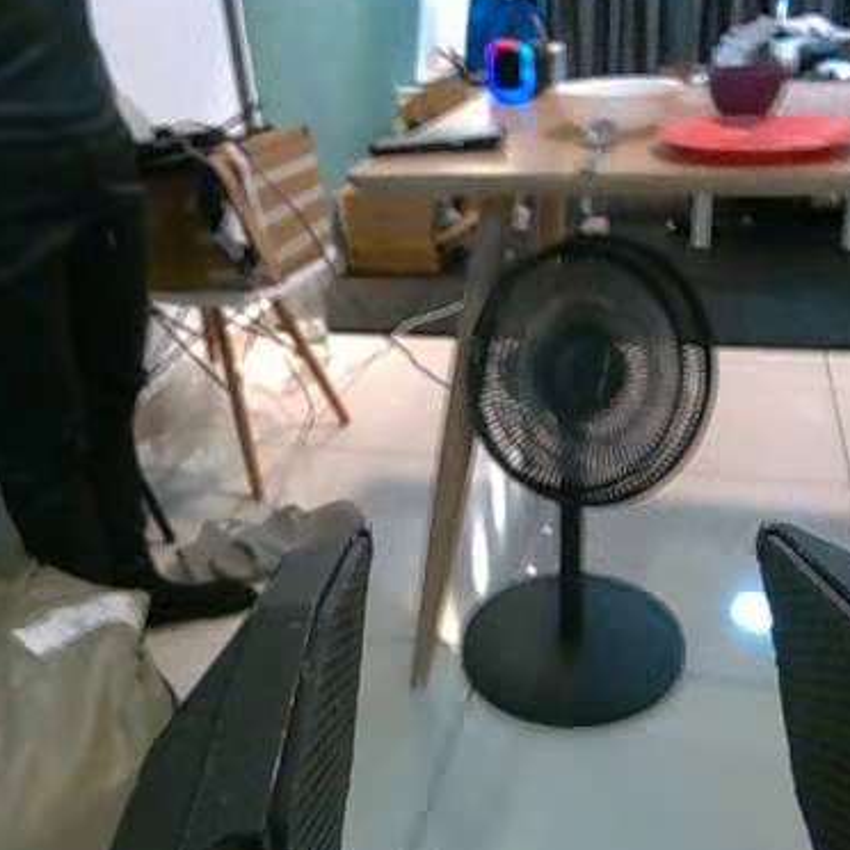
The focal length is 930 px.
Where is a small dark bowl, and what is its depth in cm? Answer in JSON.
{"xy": [746, 90], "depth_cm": 99.4}
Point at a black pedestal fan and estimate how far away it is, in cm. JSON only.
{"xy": [592, 341], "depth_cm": 103.7}
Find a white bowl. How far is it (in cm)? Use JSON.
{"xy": [638, 103], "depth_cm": 100.3}
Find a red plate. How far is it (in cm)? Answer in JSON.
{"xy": [787, 138], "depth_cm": 89.3}
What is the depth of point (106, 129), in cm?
103.2
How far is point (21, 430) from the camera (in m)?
1.049
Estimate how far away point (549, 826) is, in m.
1.024
